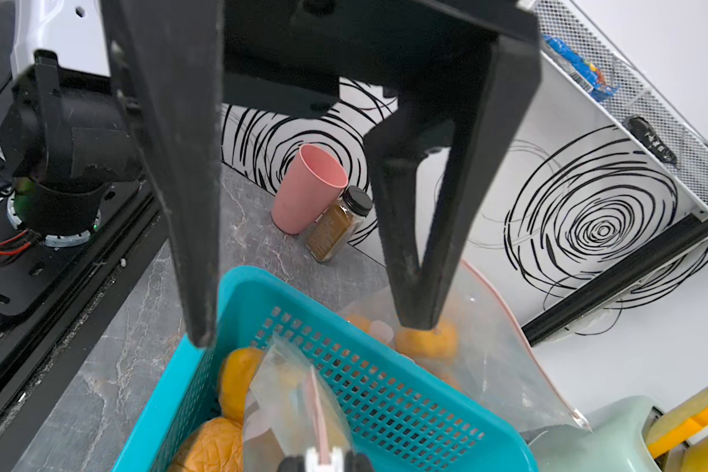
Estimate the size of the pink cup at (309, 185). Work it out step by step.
Real span ≈ 12.1 cm
Endpoints: (279, 227), (332, 155)
Span in the image = sqrt((332 - 279)^2 + (227 - 155)^2) = 89 px
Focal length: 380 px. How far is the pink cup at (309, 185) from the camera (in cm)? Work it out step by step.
Depth = focal length * real span / span in the image = 380 * 12.1 / 89 = 51.7 cm
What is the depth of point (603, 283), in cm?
68.9
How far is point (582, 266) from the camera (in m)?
0.695
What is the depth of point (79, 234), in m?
0.344
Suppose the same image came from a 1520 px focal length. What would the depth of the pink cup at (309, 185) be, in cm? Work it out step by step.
Depth = focal length * real span / span in the image = 1520 * 12.1 / 89 = 206.7 cm
